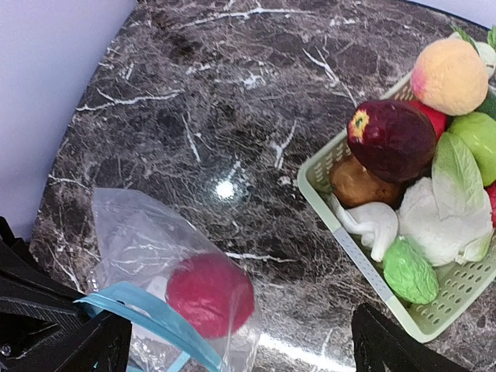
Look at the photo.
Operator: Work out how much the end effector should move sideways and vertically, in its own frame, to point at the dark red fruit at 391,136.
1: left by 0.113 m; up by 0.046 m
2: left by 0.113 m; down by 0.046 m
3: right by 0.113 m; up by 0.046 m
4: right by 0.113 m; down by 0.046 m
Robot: 3: right by 0.113 m; up by 0.046 m
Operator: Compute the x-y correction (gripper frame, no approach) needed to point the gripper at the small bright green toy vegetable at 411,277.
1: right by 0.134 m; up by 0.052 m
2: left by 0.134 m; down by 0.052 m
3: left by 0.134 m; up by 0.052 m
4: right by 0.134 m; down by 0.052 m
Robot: 4: right by 0.134 m; down by 0.052 m
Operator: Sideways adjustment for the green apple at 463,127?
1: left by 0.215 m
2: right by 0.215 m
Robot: 2: right by 0.215 m
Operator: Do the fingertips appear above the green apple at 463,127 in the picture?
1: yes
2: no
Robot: 2: no
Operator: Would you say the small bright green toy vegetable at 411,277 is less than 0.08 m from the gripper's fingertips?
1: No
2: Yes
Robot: 1: No
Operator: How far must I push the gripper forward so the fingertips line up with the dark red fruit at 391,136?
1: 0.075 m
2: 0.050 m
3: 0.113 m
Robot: 3: 0.113 m
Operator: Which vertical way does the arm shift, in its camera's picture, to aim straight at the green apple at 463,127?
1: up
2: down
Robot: 1: up
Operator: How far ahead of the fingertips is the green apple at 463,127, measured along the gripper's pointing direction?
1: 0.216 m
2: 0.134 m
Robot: 2: 0.134 m
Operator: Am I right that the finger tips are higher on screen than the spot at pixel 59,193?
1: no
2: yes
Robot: 1: no
